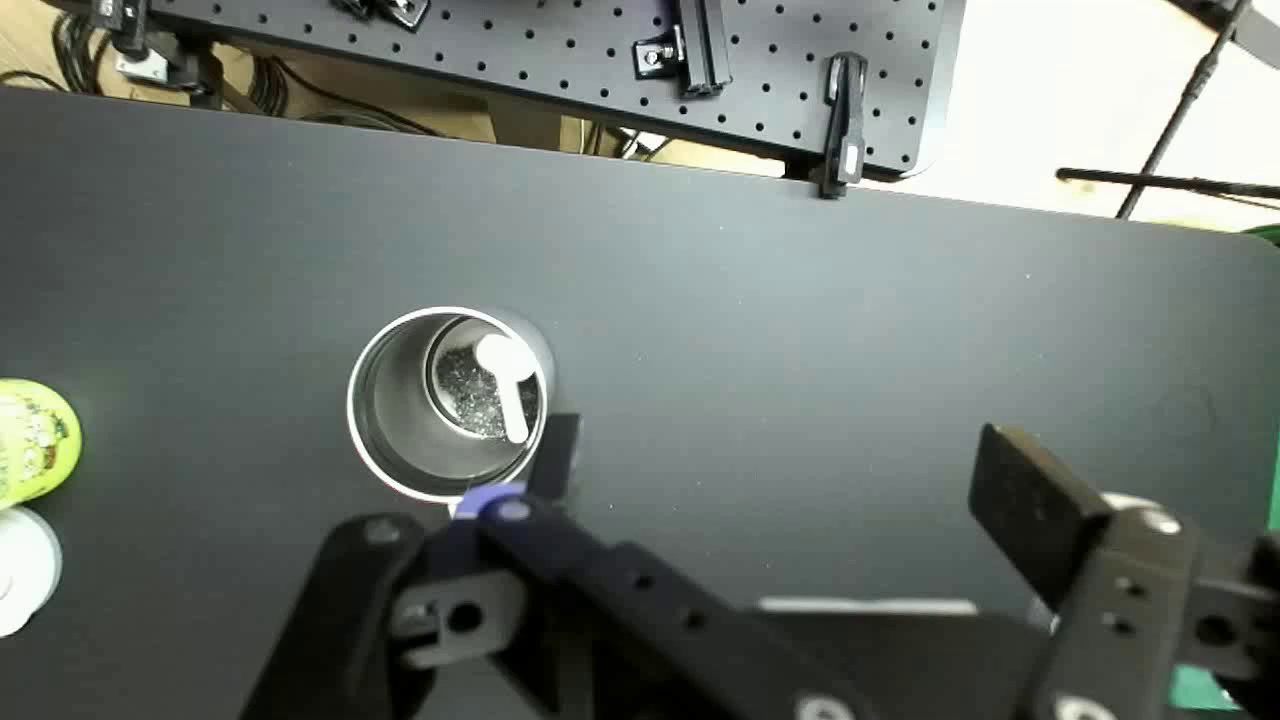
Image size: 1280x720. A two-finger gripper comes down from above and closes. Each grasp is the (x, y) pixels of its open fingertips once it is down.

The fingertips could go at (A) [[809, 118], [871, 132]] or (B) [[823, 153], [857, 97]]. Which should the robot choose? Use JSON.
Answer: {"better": "A", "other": "too_narrow"}

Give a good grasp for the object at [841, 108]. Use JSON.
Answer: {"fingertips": [[798, 131], [879, 138]]}

